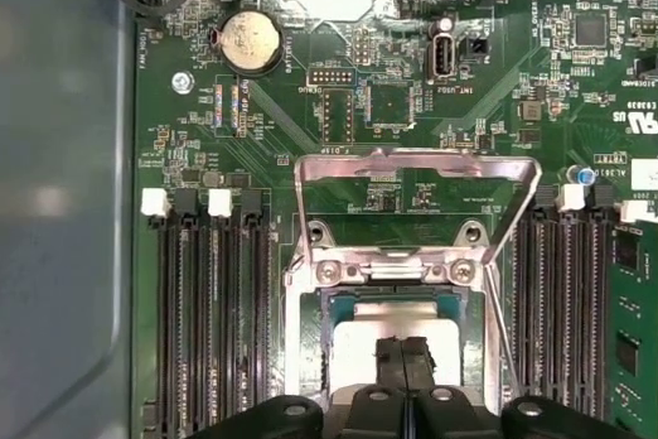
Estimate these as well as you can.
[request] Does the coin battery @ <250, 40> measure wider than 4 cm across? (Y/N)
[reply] N
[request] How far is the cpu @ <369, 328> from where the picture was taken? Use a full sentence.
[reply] Measured from the camera, the cpu @ <369, 328> is 16.8 cm away.
